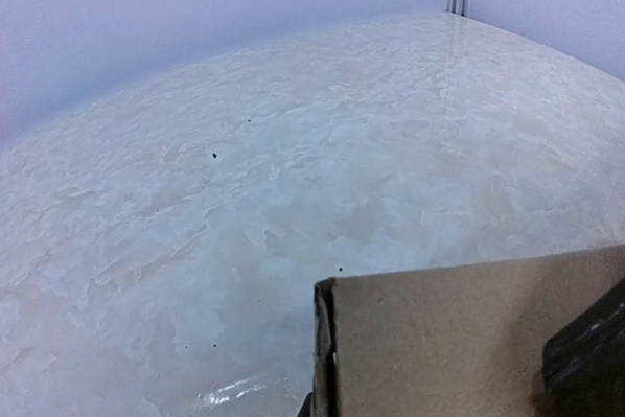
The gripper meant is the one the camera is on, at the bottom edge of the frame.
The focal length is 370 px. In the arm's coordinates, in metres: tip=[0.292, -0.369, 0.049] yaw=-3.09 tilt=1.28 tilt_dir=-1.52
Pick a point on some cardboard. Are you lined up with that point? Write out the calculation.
Cardboard: pixel (429, 380)
Where the gripper would land, going straight down: (340, 404)
Error right in the picture ~ 0.015 m
Error up in the picture ~ -0.012 m (measured parallel to the ground, though from here the point appears above the landing spot)
Picture right, in the arm's axes = (cos(yaw), sin(yaw)) = (cos(-3.09), sin(-3.09)) = (-0.999, -0.052)
Picture up, in the arm's axes = (-sin(yaw), cos(yaw)) = (0.052, -0.999)
Move = error right * picture right + error up * picture up = 0.015 * (-0.999, -0.052) + (-0.012) * (0.052, -0.999) = (-0.016, 0.011) m
New position = tip + move = (0.292, -0.369) + (-0.016, 0.011) = (0.276, -0.358) m
Distance to move = sqrt((-0.016)**2 + 0.011**2) = 0.019 m
Lined up (within 0.02 m)? 0.019 < 0.02, so yes
